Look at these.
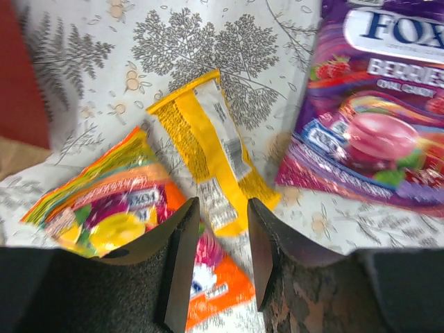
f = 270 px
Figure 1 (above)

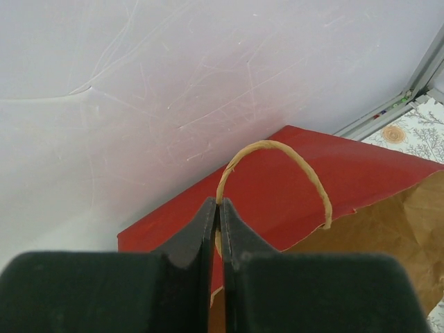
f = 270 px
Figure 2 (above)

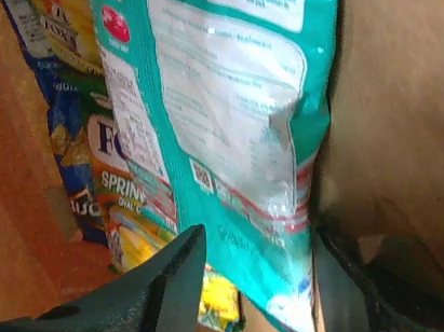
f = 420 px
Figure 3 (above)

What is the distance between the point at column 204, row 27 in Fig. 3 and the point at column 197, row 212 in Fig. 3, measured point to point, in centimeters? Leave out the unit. 9.0
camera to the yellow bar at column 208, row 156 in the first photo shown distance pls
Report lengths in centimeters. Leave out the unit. 21.5
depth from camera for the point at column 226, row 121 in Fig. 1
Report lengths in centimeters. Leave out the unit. 21.4
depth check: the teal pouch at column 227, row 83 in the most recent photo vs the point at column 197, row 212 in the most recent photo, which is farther point at column 197, row 212 in the most recent photo
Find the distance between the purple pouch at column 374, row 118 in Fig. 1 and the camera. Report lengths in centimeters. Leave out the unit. 19.4
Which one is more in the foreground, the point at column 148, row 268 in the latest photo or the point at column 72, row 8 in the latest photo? point at column 148, row 268 in the latest photo
